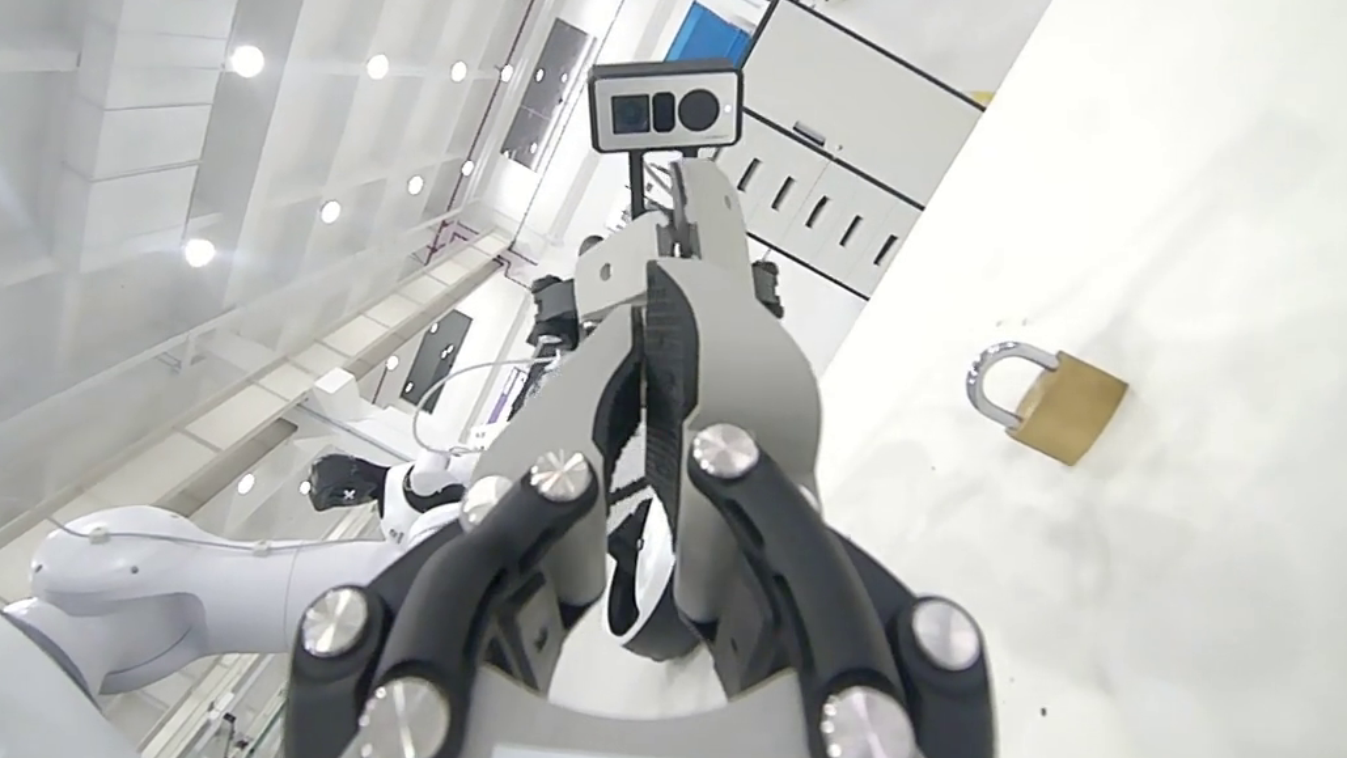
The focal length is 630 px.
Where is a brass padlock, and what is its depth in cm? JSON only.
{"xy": [1066, 407], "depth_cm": 26.6}
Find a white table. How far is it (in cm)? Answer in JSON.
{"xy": [1270, 165], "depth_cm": 23.4}
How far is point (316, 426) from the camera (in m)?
4.967
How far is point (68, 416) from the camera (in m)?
3.637
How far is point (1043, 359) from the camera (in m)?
0.276
